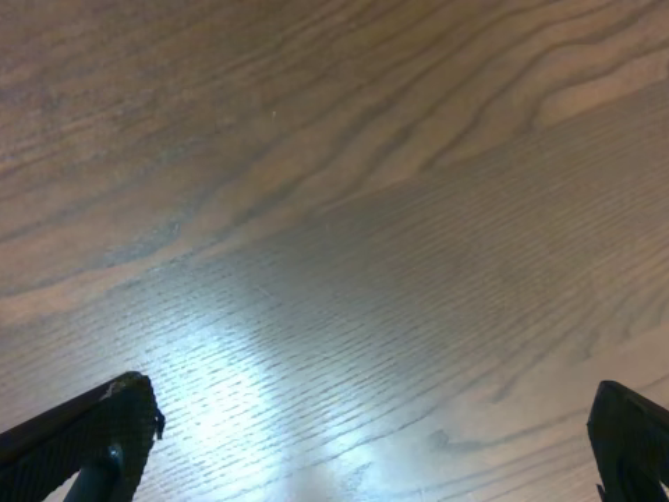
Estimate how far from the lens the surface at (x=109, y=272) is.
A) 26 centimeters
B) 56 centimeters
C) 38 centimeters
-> A
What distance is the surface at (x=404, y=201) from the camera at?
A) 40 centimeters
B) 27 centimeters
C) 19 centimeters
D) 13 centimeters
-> B
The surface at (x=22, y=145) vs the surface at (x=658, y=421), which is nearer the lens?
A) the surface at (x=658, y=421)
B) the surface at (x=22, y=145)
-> A
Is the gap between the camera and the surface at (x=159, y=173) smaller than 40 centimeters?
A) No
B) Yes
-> B
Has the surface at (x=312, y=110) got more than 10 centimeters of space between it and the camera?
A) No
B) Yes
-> B
